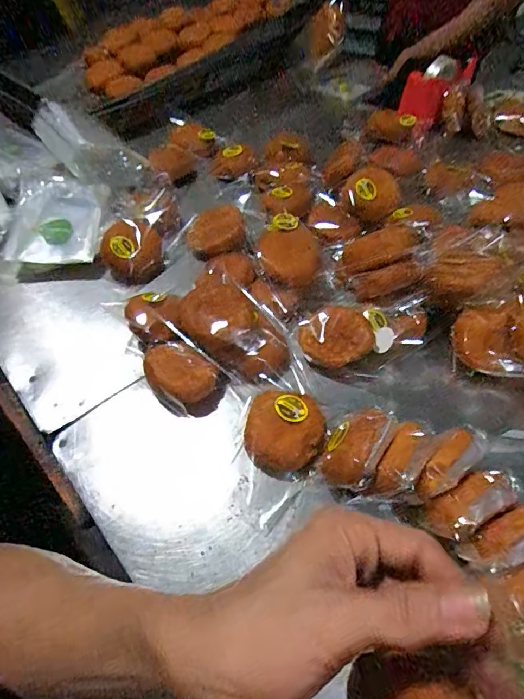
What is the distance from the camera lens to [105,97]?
3.718 ft

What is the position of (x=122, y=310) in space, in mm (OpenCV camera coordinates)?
(-203, -57, 626)

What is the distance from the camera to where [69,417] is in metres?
0.576

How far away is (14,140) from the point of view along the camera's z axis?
918mm

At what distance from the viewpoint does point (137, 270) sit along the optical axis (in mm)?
713

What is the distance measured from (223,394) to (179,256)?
0.299 meters

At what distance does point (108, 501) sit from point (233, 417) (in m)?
0.176

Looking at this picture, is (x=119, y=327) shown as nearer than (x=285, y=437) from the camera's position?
No

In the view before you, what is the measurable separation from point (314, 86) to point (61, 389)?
774mm

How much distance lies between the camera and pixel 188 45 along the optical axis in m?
0.964

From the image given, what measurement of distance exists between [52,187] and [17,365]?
35.4 cm

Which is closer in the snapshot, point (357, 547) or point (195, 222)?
point (357, 547)

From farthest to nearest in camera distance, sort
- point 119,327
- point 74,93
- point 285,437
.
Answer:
point 74,93, point 119,327, point 285,437

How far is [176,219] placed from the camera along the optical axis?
732 millimetres

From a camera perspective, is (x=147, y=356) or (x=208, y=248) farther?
(x=208, y=248)

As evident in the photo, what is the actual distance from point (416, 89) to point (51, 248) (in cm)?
82.6

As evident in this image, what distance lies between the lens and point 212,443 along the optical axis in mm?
540

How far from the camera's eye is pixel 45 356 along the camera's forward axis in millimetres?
648

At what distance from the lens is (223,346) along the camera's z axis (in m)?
0.569

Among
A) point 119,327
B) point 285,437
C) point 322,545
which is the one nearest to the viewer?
point 322,545

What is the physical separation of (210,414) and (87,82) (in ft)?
2.959

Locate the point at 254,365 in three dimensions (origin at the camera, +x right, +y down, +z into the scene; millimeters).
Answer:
(-10, 21, 574)

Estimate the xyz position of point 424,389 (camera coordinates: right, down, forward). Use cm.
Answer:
(22.1, 5.5, 58.7)
